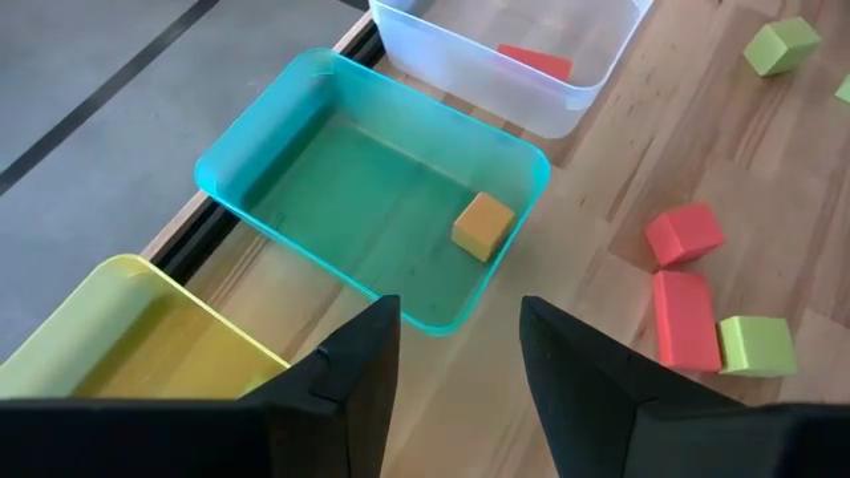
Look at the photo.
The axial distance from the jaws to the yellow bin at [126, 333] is 13.5 centimetres.
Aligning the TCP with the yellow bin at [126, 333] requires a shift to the left.
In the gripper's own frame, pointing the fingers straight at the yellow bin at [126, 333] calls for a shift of 20.0 centimetres to the left and 9.0 centimetres down.
